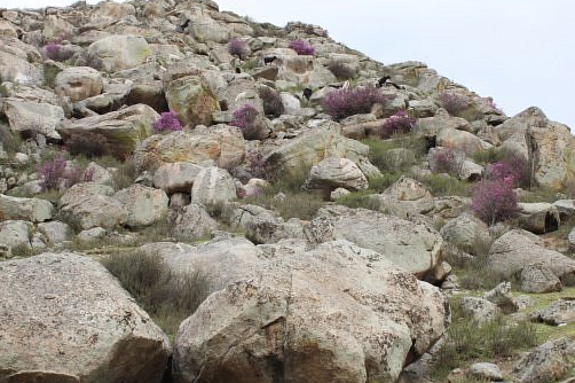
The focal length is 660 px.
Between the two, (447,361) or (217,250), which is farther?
(217,250)

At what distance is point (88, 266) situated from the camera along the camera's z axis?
19.6 feet

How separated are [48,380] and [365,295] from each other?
2.88 metres

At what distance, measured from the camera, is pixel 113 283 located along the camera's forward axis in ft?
19.3

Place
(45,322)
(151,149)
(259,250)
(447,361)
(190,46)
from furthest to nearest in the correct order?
(190,46)
(151,149)
(259,250)
(447,361)
(45,322)

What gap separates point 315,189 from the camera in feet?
52.1

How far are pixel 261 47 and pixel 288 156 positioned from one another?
19172 millimetres

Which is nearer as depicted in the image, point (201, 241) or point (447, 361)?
point (447, 361)

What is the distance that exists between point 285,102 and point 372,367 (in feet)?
63.5

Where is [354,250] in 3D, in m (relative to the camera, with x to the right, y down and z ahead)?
(0.71, 0.63, 7.01)

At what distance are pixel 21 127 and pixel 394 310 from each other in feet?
49.6

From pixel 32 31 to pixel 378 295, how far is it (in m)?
31.3

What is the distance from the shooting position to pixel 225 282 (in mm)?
7941

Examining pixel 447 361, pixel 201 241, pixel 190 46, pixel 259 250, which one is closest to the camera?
pixel 447 361

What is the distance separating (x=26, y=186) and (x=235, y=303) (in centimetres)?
1133

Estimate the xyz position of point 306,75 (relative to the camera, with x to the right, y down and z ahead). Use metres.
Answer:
(0.86, -5.28, 29.88)

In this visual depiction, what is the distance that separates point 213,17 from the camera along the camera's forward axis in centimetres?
4046

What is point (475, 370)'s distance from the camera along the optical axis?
6158mm

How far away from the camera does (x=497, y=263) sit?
1105 centimetres

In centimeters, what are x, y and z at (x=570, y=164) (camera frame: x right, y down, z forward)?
(767, -73, 1763)

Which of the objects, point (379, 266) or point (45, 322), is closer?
point (45, 322)

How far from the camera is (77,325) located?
5.14m

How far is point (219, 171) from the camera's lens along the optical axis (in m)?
15.1
